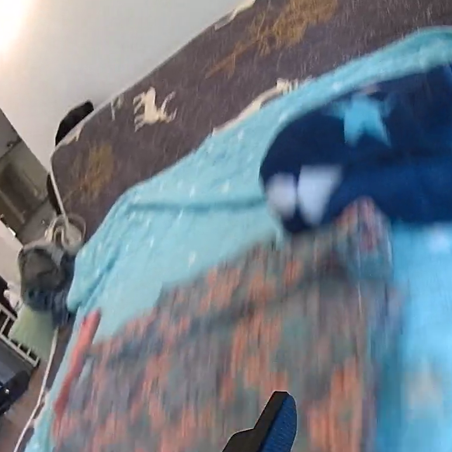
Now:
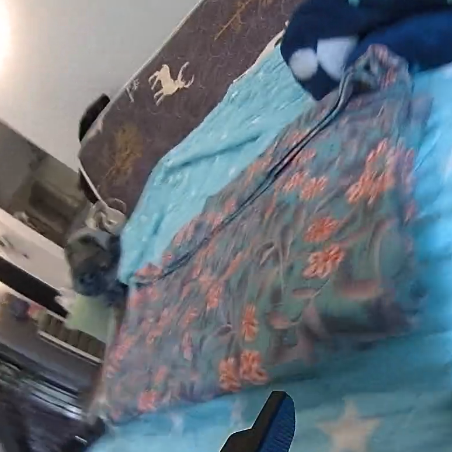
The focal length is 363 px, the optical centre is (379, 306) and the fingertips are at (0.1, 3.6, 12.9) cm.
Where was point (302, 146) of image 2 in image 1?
[266, 305]
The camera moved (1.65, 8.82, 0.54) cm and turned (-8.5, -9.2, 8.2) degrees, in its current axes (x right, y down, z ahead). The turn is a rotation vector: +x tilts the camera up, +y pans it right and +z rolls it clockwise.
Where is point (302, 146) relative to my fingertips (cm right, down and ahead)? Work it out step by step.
Same point in image 1: (266, 305)
Lens distortion: too large to triangulate
Depth by eye ≈ 24.7 cm
Right of the camera ≈ -5.8 cm
Down from the camera ≈ -12.0 cm
From the fingertips = (right, down, depth) - fingertips = (-5.8, -12.0, 24.7) - (0.1, 3.6, 12.9) = (-5.9, -15.6, 11.8) cm
Is that point where the fingertips would close? no
